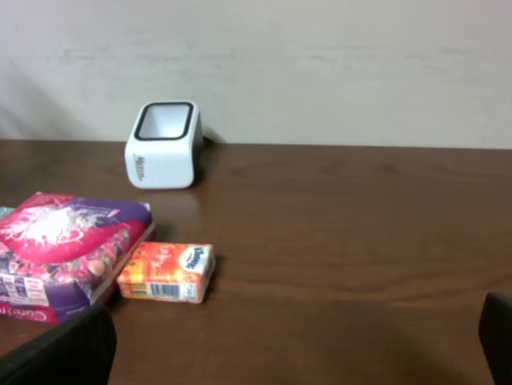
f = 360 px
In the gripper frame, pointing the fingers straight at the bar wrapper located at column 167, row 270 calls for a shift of 10.5 cm to the left and 11.0 cm down.
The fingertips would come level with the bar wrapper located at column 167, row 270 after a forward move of 18.1 cm.
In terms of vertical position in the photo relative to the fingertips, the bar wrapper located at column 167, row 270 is further up.
